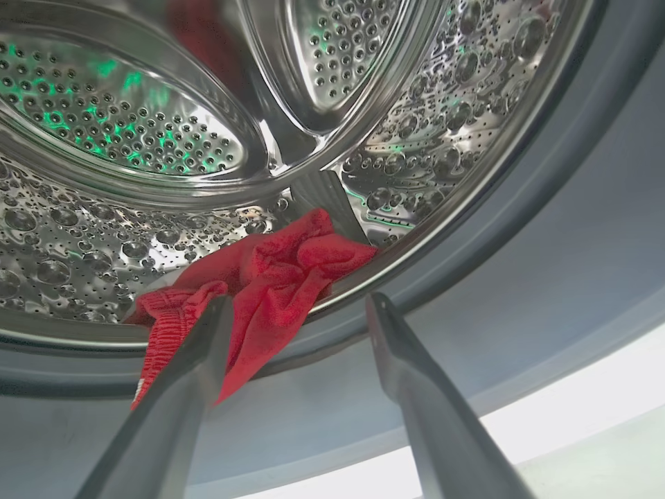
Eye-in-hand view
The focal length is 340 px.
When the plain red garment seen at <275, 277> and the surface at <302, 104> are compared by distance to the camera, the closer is the plain red garment seen at <275, 277>.
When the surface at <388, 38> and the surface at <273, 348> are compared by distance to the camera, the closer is the surface at <273, 348>.
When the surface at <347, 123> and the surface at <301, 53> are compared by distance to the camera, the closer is the surface at <301, 53>.
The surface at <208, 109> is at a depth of 35.0 cm.
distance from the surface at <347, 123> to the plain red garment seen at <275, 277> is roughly 23.0 cm
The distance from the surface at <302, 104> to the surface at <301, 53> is 4.9 cm.
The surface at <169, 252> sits 34.4 cm from the camera.
